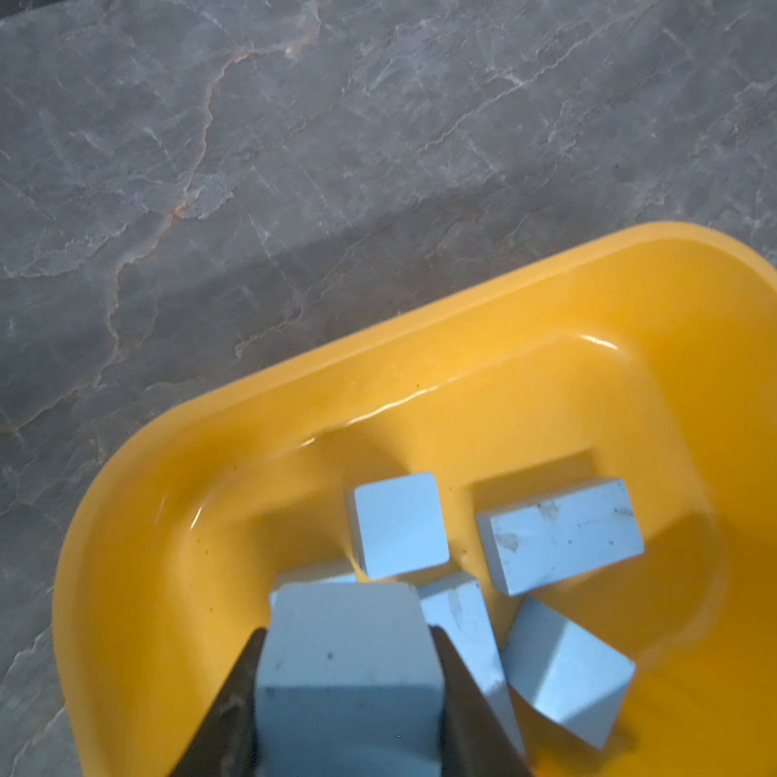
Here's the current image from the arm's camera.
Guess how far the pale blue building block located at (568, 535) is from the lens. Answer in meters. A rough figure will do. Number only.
0.17
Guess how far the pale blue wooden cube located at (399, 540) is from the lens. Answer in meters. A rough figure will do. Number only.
0.15
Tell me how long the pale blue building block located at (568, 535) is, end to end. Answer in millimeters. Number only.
62
